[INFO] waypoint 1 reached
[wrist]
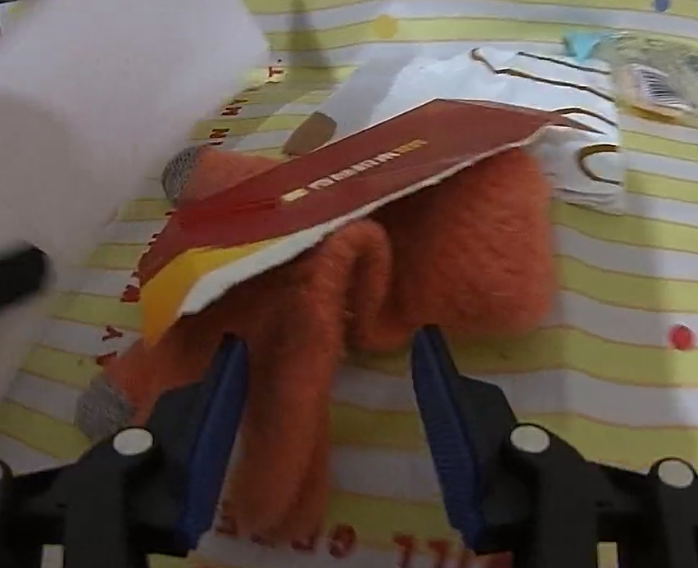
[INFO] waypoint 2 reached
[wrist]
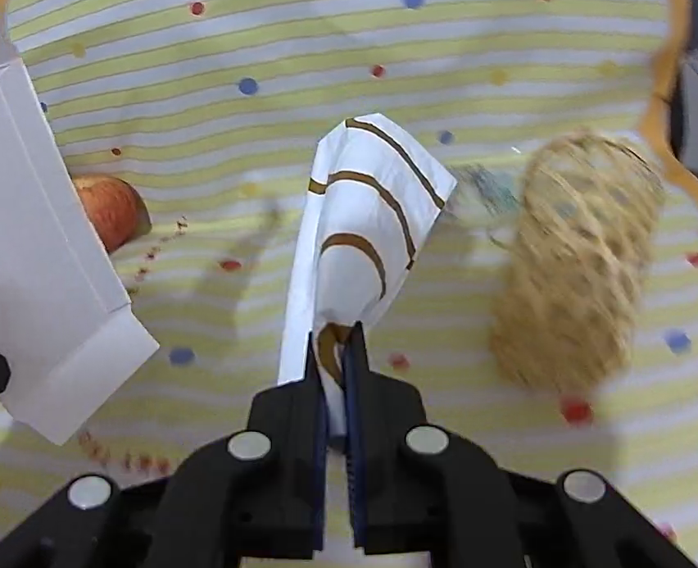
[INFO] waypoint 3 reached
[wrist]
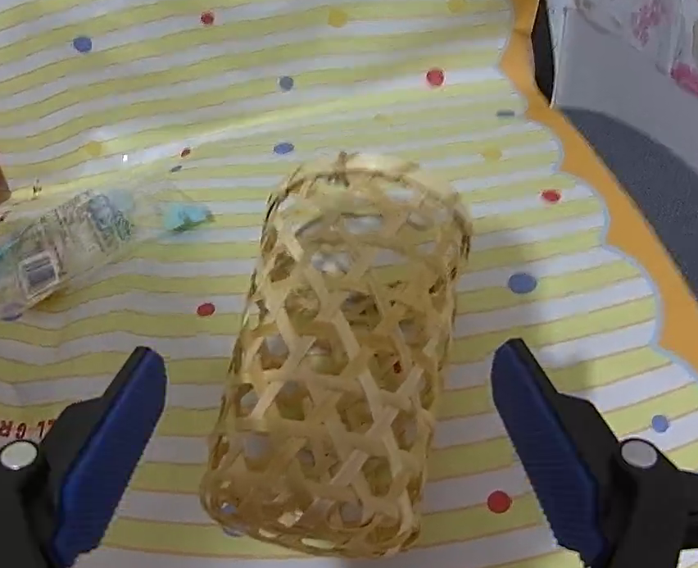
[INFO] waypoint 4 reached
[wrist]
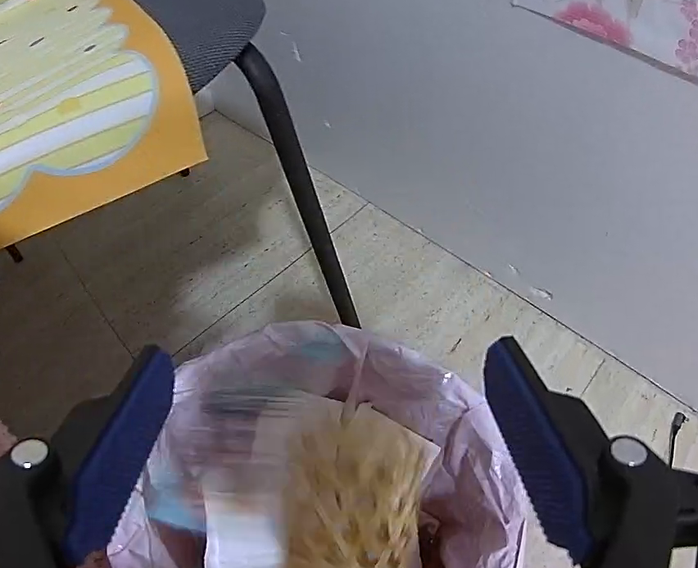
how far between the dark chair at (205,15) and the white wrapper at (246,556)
38.0 centimeters
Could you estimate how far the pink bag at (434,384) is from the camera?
34.9 centimeters
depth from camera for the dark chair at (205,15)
30.0 centimeters
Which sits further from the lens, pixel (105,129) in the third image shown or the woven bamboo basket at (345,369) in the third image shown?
Pixel (105,129) in the third image shown
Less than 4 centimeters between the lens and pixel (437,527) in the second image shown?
No
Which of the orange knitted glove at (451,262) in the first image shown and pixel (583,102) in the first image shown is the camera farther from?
Pixel (583,102) in the first image shown
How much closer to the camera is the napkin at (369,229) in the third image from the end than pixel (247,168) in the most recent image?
79.1 centimeters
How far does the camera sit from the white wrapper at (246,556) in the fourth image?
31.8 centimeters
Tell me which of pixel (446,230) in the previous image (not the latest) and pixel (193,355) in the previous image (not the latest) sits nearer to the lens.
Pixel (446,230) in the previous image (not the latest)
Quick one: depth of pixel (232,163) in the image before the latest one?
34.8 centimeters
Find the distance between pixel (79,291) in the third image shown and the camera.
26.6 centimeters
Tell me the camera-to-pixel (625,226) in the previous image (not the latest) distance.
26.2 centimeters
